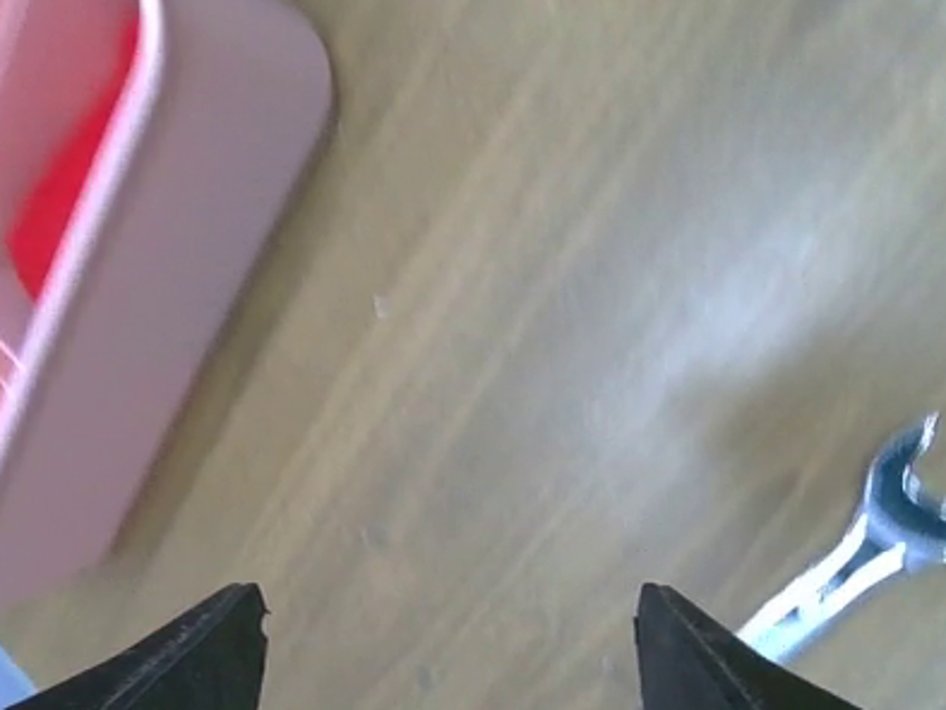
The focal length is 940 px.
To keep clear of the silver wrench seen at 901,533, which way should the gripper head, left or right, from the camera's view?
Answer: Left.
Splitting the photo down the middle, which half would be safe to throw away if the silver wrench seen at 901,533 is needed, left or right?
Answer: Left.
